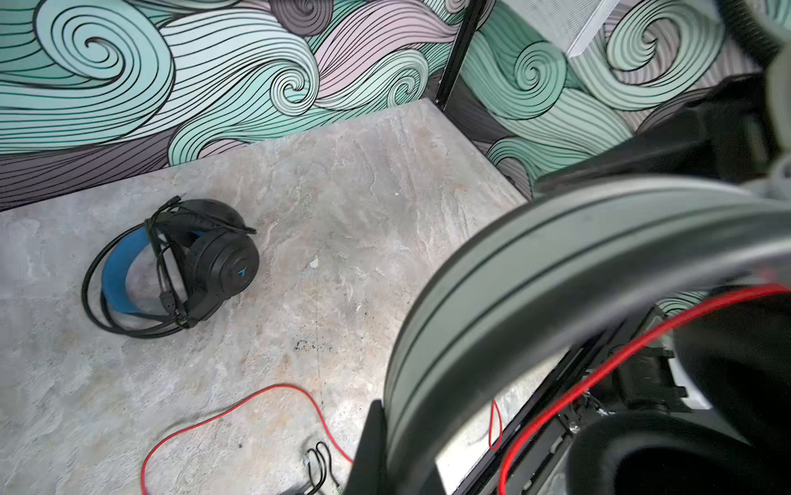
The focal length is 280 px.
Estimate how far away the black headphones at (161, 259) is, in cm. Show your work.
Real span ≈ 17.9 cm
Edges: (138, 225), (204, 320)
Apparent span = sqrt((204 - 138)^2 + (320 - 225)^2) = 116 px
Distance = focal length * real span / apparent span = 280 * 17.9 / 116 = 43.2 cm
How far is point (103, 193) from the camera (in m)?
0.487
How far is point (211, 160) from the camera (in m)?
0.571
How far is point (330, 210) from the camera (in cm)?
57.8
